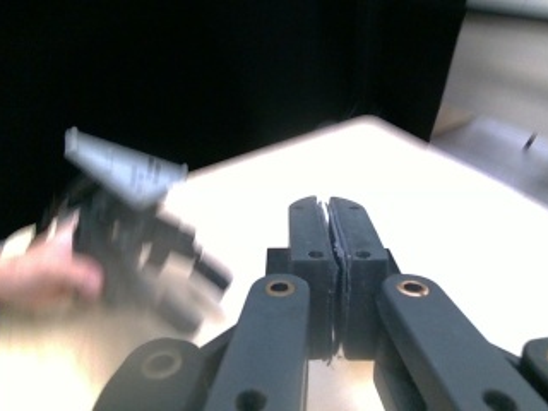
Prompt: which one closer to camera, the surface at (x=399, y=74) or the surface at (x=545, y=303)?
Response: The surface at (x=545, y=303).

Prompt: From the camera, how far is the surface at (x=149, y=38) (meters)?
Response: 0.784 m.

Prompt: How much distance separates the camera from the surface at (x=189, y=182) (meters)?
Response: 0.579 m.

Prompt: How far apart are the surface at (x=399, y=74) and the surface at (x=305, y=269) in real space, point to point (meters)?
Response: 1.316 m.

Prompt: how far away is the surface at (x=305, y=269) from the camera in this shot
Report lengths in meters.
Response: 0.077 m.

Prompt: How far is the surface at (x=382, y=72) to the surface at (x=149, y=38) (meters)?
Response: 0.786 m.

